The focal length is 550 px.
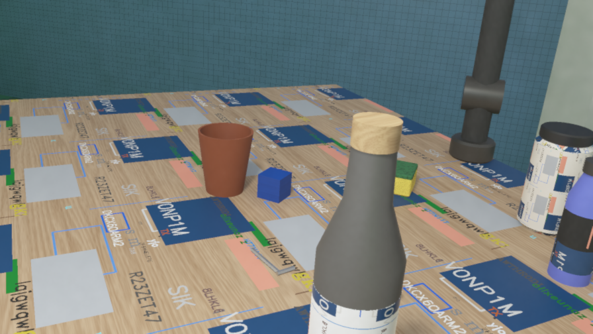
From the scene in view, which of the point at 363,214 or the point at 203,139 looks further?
the point at 203,139

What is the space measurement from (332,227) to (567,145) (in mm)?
444

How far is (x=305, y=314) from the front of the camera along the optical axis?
52.3 cm

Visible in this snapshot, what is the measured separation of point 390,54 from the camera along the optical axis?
9.350ft

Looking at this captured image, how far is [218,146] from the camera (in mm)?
715

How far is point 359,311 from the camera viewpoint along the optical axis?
13.54 inches

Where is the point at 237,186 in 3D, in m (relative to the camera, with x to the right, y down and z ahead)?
(-0.081, 0.027, 0.754)

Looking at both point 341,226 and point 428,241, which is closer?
point 341,226

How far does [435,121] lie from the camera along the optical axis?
289.3cm

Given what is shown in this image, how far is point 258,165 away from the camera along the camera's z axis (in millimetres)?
873

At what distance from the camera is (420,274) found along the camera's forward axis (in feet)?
1.98

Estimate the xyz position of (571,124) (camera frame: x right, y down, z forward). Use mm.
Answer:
(354, -54, 704)

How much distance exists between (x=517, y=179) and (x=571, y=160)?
0.23 meters

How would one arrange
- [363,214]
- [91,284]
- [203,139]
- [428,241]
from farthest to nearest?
[203,139] > [428,241] > [91,284] > [363,214]

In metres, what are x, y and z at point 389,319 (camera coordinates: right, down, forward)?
(0.060, 0.098, 0.355)

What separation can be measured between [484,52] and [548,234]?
0.34 m

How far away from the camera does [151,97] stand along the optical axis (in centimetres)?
120.8

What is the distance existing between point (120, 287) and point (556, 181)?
0.53 meters

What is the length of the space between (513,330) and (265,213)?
0.33m

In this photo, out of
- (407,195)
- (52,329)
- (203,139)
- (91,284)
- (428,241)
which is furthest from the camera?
(407,195)

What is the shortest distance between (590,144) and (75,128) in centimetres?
81.5

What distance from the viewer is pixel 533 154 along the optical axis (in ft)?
2.31

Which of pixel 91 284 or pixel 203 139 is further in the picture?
pixel 203 139
